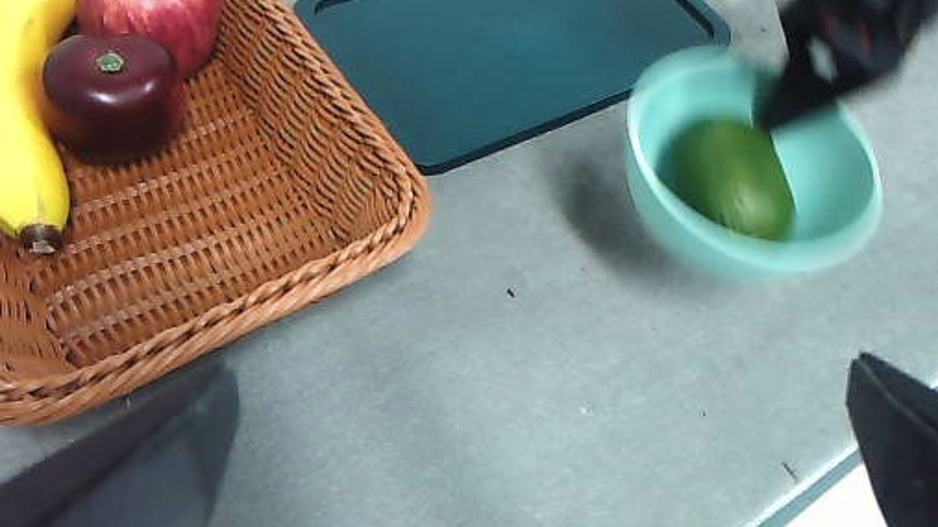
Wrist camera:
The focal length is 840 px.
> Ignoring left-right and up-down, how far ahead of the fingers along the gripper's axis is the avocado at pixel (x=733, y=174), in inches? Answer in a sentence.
Moving straight along its axis, the tool tip reaches the level of the avocado at pixel (x=733, y=174) after 11.0 inches.
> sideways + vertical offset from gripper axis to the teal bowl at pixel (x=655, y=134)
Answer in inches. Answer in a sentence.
To center the teal bowl at pixel (x=655, y=134) on the tool axis, the gripper moves 2.2 inches to the right and 2.2 inches down.
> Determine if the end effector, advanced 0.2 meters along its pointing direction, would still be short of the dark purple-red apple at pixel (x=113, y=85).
Yep
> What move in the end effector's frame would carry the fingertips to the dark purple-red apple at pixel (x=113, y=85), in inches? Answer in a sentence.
The fingertips will meet the dark purple-red apple at pixel (x=113, y=85) after a gripper-frame move of 7.8 inches to the left, 0.9 inches down and 10.7 inches forward.
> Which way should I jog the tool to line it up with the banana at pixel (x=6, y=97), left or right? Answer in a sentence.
To reach the banana at pixel (x=6, y=97), the hand has to go left.
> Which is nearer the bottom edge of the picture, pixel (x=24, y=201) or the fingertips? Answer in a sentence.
The fingertips are closer to the bottom edge than pixel (x=24, y=201).
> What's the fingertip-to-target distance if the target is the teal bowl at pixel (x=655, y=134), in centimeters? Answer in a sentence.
The gap from the gripper tips to the teal bowl at pixel (x=655, y=134) is around 31.4 centimeters.
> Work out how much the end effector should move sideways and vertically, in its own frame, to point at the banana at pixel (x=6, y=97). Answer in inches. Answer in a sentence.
To center the banana at pixel (x=6, y=97) on the tool axis, the gripper moves 9.9 inches to the left and 1.2 inches down.
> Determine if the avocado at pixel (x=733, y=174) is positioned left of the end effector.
Nope
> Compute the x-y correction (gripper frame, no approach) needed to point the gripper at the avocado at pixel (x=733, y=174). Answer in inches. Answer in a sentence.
To center the avocado at pixel (x=733, y=174) on the tool axis, the gripper moves 3.6 inches to the right and 2.8 inches down.
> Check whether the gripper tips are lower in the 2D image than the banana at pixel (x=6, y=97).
Yep.
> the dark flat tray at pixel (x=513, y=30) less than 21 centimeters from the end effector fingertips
Nope
